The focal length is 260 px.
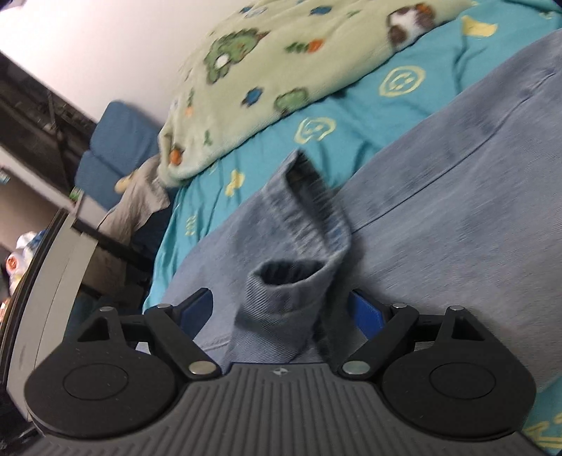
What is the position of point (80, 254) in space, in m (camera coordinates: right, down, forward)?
(-0.660, 0.080, 0.671)

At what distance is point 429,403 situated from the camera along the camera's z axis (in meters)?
0.040

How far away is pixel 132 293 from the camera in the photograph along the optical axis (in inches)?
59.95

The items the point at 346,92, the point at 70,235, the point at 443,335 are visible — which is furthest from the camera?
the point at 70,235

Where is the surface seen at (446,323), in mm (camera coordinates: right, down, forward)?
(57, 32, 74)

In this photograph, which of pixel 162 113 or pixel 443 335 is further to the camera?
pixel 162 113

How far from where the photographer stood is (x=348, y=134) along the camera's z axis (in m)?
0.327

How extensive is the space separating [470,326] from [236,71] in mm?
614

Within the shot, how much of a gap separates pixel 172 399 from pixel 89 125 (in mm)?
1658

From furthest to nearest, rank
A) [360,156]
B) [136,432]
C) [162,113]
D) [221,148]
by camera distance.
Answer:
1. [162,113]
2. [221,148]
3. [360,156]
4. [136,432]

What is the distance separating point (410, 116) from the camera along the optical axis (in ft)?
0.833

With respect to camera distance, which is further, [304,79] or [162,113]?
[162,113]

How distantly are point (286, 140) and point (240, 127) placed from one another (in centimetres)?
15.3

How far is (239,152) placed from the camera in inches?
21.15

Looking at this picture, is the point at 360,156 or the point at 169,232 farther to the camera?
the point at 169,232

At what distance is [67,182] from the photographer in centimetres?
142.0

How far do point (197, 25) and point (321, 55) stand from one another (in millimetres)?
798

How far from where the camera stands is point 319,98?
16.45 inches

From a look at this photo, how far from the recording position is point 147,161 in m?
0.997

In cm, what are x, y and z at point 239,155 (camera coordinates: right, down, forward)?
(-8.9, -15.7, 52.8)

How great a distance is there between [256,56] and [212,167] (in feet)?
0.949

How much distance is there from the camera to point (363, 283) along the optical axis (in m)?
0.143

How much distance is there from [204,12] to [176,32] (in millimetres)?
150
